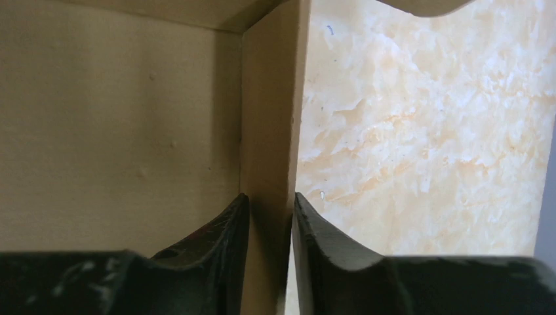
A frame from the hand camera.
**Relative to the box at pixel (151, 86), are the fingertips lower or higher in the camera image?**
Lower

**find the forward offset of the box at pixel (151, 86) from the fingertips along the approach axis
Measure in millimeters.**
Approximately 37 mm

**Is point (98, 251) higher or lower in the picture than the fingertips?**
Lower

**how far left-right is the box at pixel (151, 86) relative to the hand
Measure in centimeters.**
Left: 5.8 cm

